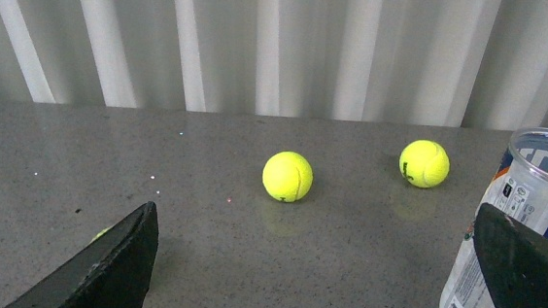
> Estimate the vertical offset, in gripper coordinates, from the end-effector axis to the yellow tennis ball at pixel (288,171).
22.3cm down
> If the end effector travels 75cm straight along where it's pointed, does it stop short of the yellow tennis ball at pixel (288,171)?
Nope
